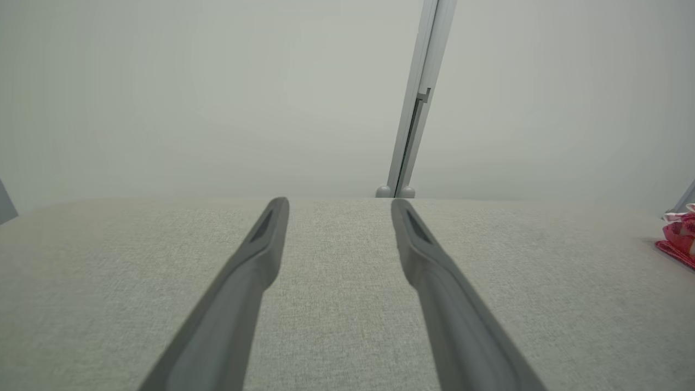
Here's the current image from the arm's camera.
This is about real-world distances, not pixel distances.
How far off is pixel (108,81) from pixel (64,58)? 90 mm
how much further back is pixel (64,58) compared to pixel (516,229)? 134 mm
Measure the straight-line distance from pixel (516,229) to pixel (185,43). 685 mm
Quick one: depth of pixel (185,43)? 526 mm
